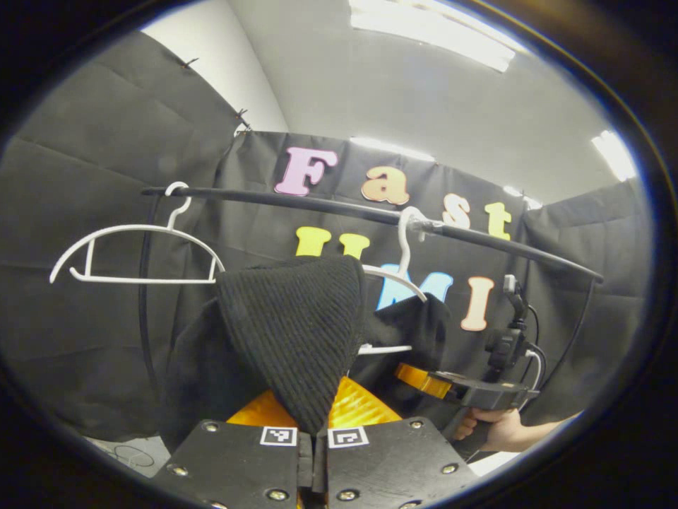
> The spot at pixel column 438, row 125 and the spot at pixel column 237, row 109: which is further from the camera?
Options: the spot at pixel column 438, row 125 | the spot at pixel column 237, row 109
the spot at pixel column 438, row 125
> What is the distance between the camera and the spot at pixel column 170, row 187?
Options: 535 millimeters | 848 millimeters | 213 millimeters | 338 millimeters
338 millimeters
> Tell which is farther away: the spot at pixel column 294, row 167 or the spot at pixel column 491, row 215.
Options: the spot at pixel column 491, row 215 | the spot at pixel column 294, row 167
the spot at pixel column 294, row 167
